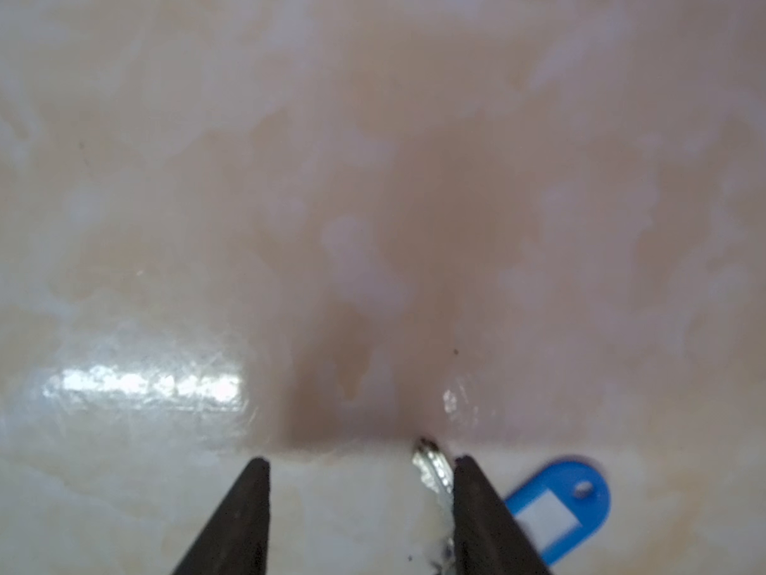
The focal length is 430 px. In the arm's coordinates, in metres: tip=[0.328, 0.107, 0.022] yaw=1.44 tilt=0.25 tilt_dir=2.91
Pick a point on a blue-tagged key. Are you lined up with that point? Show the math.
Blue-tagged key: pixel (434, 467)
Going straight down, the gripper lands at: (353, 440)
Gap right in the image ≈ 0.020 m
Gap up in the image ≈ -0.007 m
Image right, in the arm's axes = (cos(yaw), sin(yaw)) = (cos(1.44), sin(1.44)) = (0.130, 0.991)
Image up, in the arm's axes = (-sin(yaw), cos(yaw)) = (-0.991, 0.130)
Move = gap right × image right + gap up × image up = 0.020 × (0.130, 0.991) + (-0.007) × (-0.991, 0.130) = (0.010, 0.019) m
Target = tip + move = (0.328, 0.107) + (0.010, 0.019) = (0.338, 0.126) m
Length of the move = √(0.010² + 0.019²) = 0.021 m
Lined up (within 0.02 m)? 0.021 ≥ 0.02, so no
